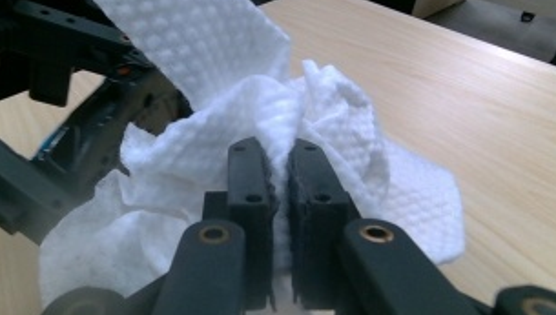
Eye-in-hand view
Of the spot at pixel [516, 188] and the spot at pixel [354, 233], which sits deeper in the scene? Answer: The spot at pixel [516, 188].
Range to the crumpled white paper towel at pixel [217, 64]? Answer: 10.2 cm.
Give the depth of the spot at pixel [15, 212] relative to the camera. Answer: 10.3 cm.
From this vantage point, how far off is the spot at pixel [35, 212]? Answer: 10.3 cm.
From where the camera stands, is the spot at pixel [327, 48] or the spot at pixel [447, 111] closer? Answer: The spot at pixel [447, 111].
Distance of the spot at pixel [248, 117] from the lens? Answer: 9.7 cm.
